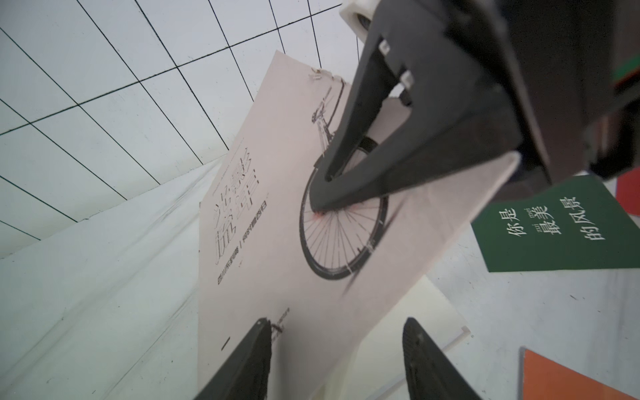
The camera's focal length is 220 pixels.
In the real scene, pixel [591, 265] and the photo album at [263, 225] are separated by 11.0 inches, point to point.
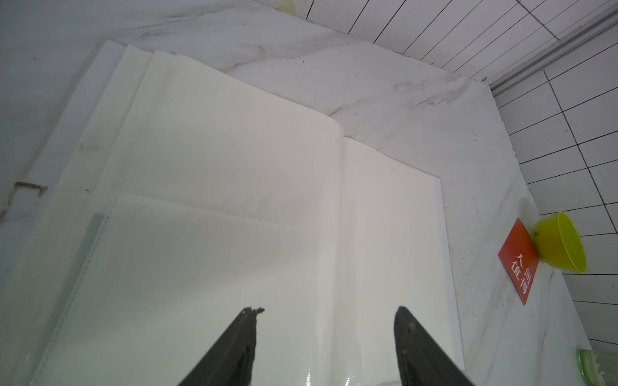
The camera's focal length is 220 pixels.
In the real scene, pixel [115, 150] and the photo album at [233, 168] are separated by 3.1 inches, point to point.
